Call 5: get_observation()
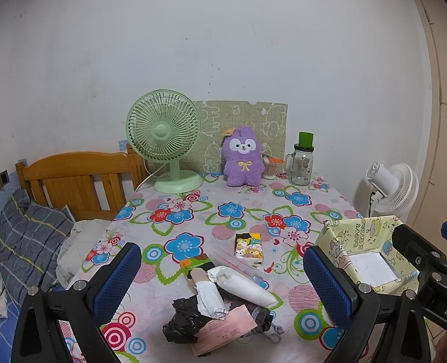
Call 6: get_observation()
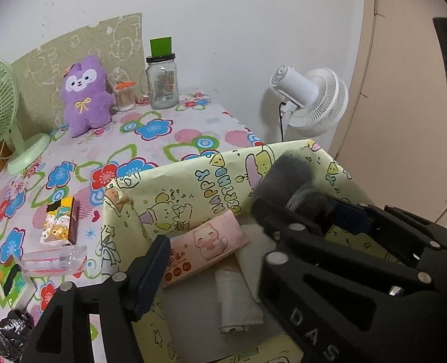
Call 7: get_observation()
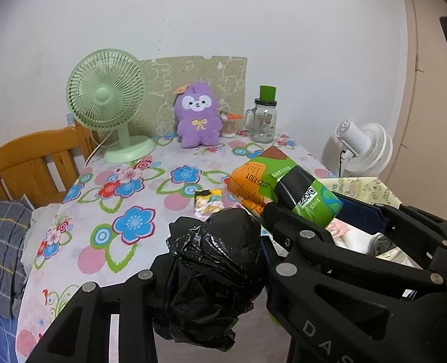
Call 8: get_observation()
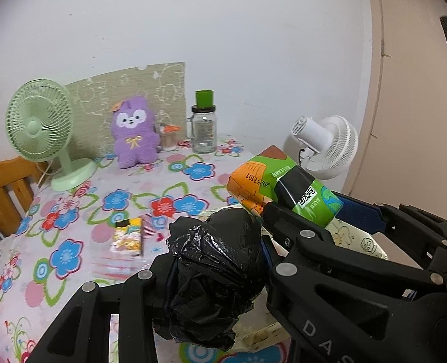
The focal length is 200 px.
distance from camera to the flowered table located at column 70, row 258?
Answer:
0.249 meters
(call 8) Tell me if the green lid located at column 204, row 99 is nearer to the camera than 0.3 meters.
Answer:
No
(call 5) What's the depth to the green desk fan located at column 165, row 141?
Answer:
0.506 meters
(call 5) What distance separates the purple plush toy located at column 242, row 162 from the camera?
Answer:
0.640 meters
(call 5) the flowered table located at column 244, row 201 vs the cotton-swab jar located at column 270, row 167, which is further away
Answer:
The cotton-swab jar
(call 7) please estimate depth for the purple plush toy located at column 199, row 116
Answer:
0.553 meters
